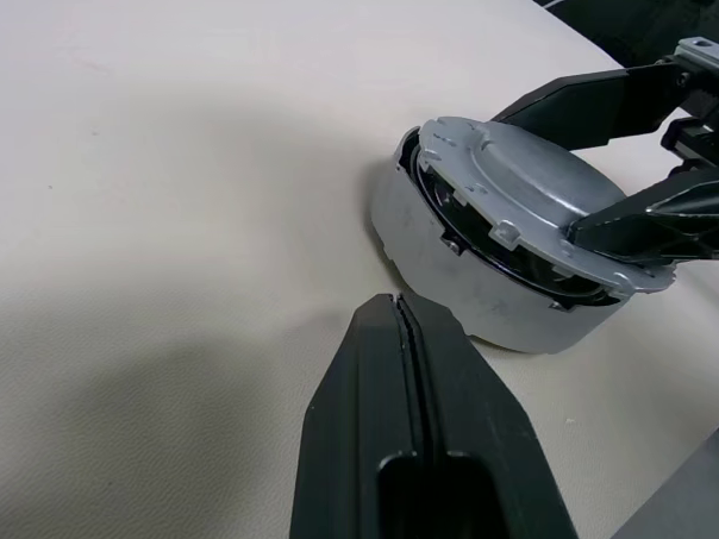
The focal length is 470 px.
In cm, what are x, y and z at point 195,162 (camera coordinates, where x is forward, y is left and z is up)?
(15.6, 5.5, 3.6)

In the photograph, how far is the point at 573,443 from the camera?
5.36 inches

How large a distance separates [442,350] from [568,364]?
0.347ft

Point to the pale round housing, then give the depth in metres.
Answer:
(452, 263), 0.134 metres

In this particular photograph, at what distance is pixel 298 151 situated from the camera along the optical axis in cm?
17.8

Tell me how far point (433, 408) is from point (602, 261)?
8.9 centimetres

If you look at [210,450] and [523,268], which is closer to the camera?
[210,450]

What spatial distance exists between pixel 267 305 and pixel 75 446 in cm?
5.5

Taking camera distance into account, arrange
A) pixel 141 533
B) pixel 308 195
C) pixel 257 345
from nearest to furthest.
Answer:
pixel 141 533 → pixel 257 345 → pixel 308 195

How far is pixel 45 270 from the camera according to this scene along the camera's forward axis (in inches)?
4.39

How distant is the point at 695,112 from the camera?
172mm

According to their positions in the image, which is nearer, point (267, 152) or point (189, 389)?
point (189, 389)

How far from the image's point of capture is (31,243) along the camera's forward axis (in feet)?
0.378

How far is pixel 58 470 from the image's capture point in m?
0.087

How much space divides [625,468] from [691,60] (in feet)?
0.479

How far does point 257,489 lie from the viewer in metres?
0.097

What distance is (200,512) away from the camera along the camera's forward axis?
0.297 ft

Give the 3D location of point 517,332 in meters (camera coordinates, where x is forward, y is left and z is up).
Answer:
(0.138, -0.046, -0.019)
